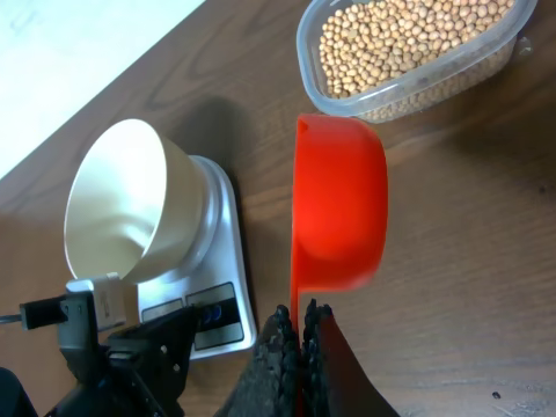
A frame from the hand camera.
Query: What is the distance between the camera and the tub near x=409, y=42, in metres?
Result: 0.266 m
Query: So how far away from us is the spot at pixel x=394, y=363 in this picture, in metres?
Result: 0.277 m
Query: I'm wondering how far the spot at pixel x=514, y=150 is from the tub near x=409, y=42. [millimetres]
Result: 107 mm
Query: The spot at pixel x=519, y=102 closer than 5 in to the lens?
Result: Nope
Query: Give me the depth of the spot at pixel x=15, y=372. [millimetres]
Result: 619 mm
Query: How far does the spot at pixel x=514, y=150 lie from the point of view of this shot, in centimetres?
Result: 25.9 cm
